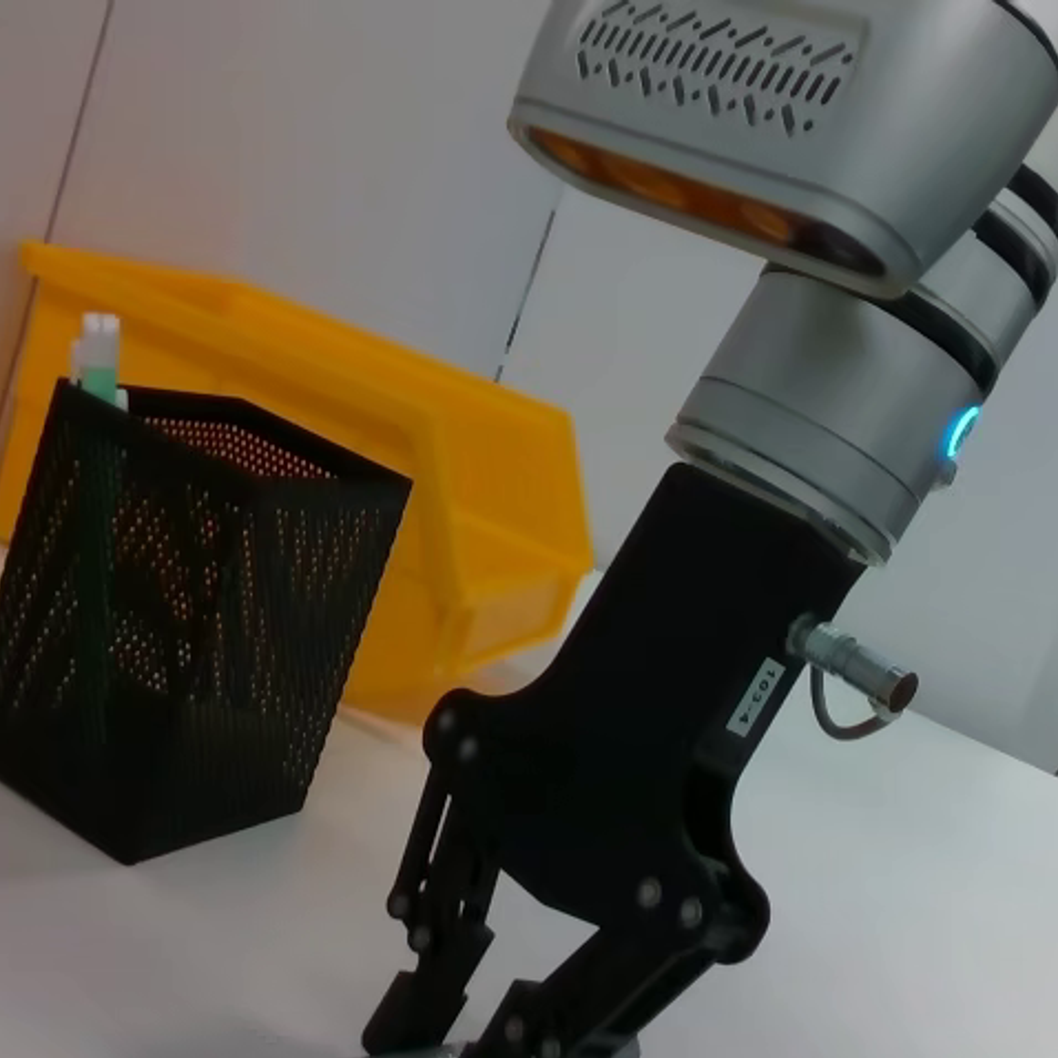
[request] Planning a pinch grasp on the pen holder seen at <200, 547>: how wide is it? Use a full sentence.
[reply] A gripper closing on the pen holder seen at <200, 547> needs an opening of about 3.8 inches.
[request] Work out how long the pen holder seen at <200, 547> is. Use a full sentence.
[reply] Tip to tip, the pen holder seen at <200, 547> measures about 5.5 inches.
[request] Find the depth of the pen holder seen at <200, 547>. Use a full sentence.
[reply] Relative to the camera, the pen holder seen at <200, 547> sits at a depth of 13.5 inches.
